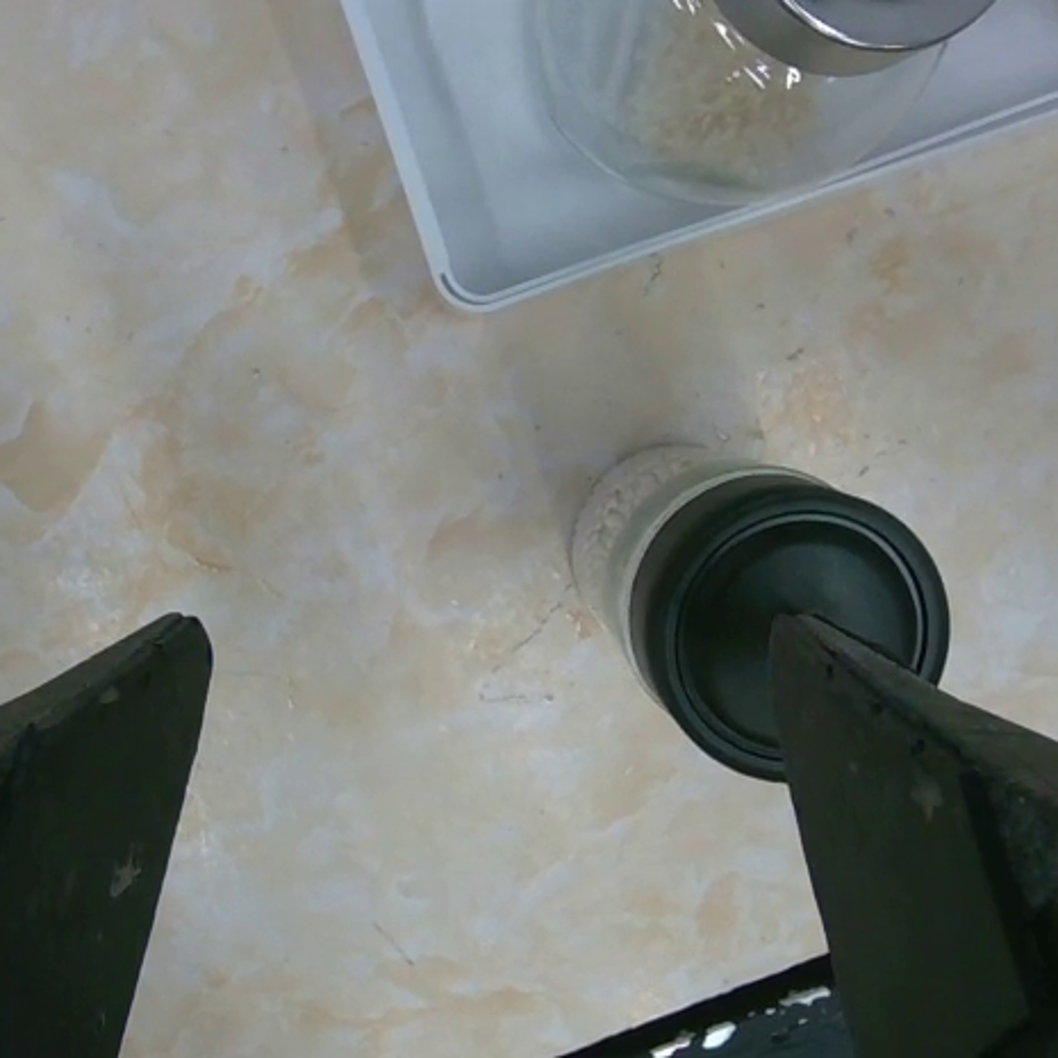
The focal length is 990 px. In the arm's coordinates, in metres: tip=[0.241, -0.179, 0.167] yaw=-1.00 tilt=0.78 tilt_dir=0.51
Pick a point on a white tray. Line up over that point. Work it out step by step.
White tray: at (531, 221)
Going straight down, the gripper lands at: (455, 531)
Error right in the image ≈ 0.023 m
Error up in the image ≈ 0.092 m
Image right, in the arm's axes = (cos(yaw), sin(yaw)) = (cos(-1.00), sin(-1.00)) = (0.540, -0.841)
Image up, in the arm's axes = (-sin(yaw), cos(yaw)) = (0.841, 0.540)
Move = error right × image right + error up × image up = 0.023 × (0.540, -0.841) + 0.092 × (0.841, 0.540) = (0.090, 0.030) m
New position = tip + move = (0.241, -0.179) + (0.090, 0.030) = (0.331, -0.149) m
Distance to move = √(0.090² + 0.030²) = 0.095 m
Lined up to begin with (within 0.02 m)? 0.095 ≥ 0.02, so no
